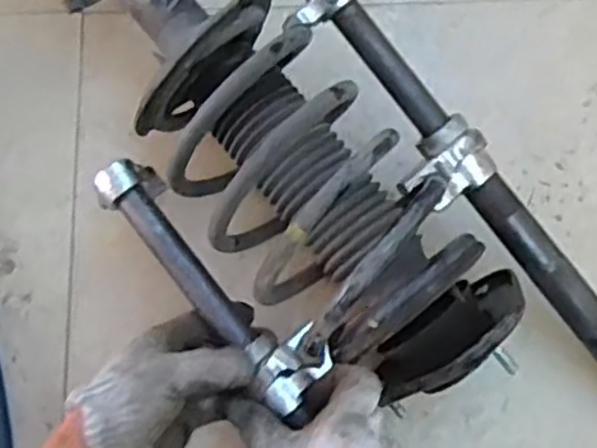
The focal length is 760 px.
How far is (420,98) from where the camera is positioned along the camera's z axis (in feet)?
1.876

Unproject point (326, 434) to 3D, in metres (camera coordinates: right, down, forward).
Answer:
(0.017, 0.129, 0.479)

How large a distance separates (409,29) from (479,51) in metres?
0.070

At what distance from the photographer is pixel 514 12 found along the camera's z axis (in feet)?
2.407

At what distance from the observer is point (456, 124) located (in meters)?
0.573

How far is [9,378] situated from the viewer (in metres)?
0.613

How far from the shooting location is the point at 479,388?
62.7cm

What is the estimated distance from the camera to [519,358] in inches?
24.86

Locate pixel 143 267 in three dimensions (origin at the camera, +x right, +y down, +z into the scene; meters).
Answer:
(-0.133, 0.036, 0.644)

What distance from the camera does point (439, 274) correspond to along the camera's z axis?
505 mm

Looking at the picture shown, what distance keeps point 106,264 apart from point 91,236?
0.028 m

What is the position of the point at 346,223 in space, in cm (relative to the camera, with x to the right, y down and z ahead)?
(3.5, -0.2, 56.2)

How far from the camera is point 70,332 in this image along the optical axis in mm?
628

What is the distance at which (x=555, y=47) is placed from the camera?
0.723 m
